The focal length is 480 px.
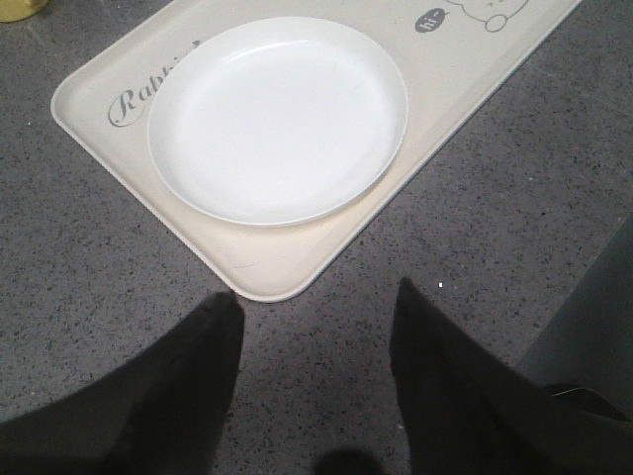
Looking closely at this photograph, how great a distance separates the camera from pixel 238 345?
118mm

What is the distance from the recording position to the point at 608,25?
37.4 cm

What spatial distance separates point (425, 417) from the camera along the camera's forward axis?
9.4cm

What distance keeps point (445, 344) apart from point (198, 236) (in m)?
0.250

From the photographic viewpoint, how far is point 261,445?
0.848 ft

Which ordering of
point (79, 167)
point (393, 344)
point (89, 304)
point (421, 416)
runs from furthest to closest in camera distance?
point (79, 167), point (89, 304), point (393, 344), point (421, 416)

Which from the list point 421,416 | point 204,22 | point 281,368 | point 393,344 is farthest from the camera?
point 204,22

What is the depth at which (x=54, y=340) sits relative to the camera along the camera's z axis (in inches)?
11.74

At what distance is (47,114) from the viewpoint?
38.9cm

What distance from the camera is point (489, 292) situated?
286 mm

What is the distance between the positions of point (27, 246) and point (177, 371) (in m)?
0.305

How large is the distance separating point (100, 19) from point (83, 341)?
0.297 meters

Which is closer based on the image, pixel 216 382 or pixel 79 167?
pixel 216 382

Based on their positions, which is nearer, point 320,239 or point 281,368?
point 281,368

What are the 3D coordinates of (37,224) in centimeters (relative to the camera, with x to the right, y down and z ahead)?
(-19.5, 0.6, 34.0)

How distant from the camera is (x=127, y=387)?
75 millimetres

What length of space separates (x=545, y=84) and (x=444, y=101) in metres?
0.073

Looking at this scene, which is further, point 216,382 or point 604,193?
point 604,193

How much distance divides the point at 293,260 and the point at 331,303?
0.121 feet

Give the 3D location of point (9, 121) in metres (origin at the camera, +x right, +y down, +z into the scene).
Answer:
(-0.245, -0.075, 0.390)

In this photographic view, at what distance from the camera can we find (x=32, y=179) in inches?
14.13

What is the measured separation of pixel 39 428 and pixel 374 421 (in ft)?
0.723

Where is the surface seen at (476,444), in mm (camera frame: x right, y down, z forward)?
(25, 36, 76)
